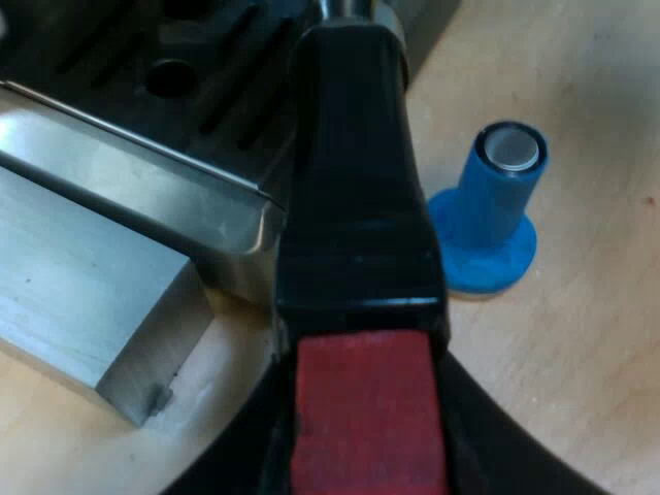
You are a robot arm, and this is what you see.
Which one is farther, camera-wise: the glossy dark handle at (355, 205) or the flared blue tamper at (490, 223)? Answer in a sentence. The flared blue tamper is the more distant one.
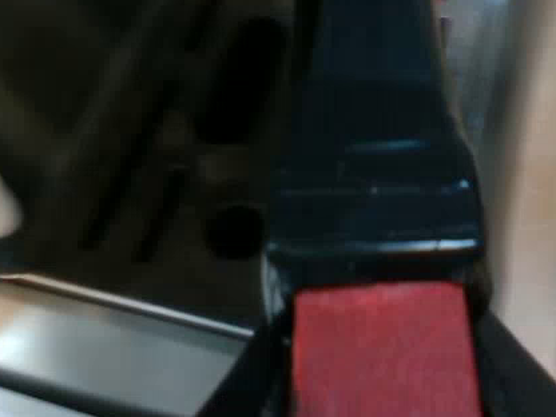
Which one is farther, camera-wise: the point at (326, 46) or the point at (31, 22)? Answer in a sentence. The point at (31, 22) is the more distant one.
